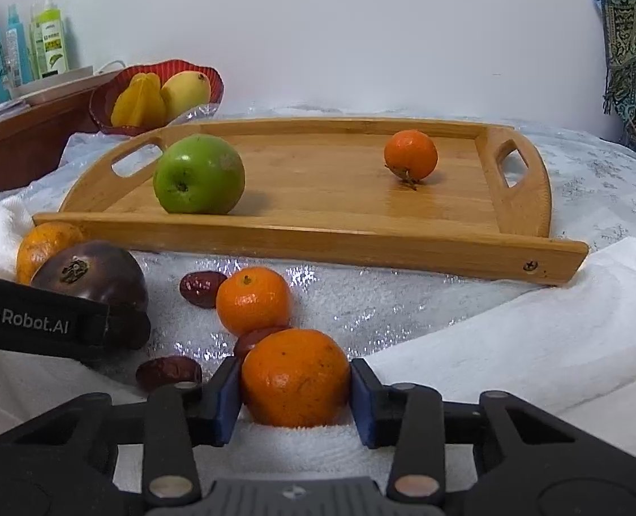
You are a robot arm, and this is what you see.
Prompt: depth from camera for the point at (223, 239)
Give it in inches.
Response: It's 9.6 inches away.

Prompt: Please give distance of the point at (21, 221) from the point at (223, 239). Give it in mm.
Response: My estimate is 176 millimeters.

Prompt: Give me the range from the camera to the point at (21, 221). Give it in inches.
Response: Roughly 10.5 inches from the viewpoint.

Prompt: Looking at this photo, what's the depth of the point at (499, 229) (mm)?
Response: The depth is 247 millimeters.

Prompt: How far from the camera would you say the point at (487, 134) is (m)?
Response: It's about 0.386 meters away.

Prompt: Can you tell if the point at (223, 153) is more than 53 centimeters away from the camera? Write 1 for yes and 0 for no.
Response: 0

